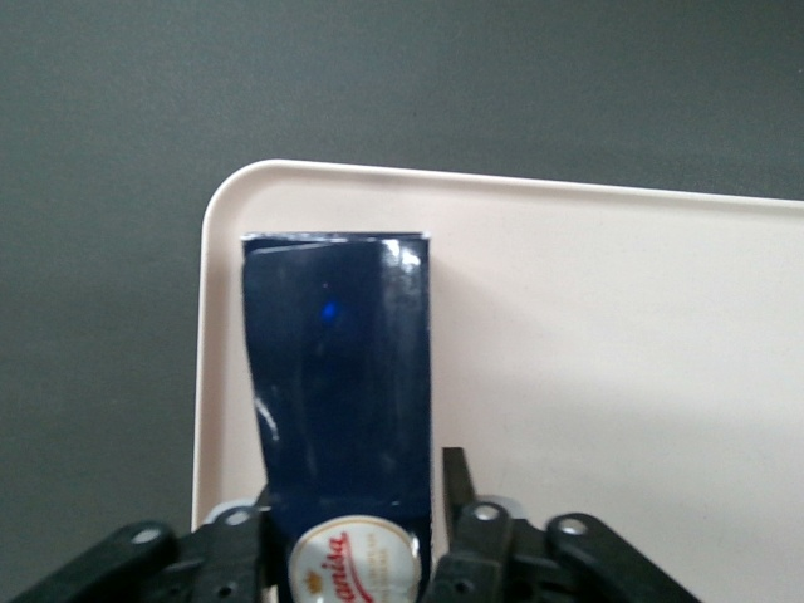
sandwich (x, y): Not visible.
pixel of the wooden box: Wooden box not visible.
